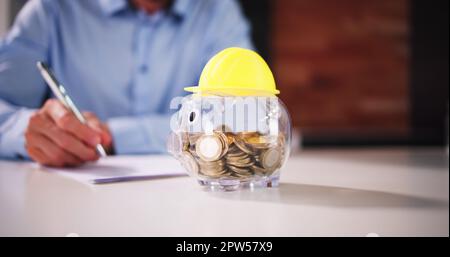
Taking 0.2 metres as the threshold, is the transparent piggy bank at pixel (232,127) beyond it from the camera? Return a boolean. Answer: True
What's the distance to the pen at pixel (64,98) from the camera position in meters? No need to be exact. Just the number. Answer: 0.69
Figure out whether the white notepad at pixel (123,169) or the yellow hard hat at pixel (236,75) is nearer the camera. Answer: yellow hard hat
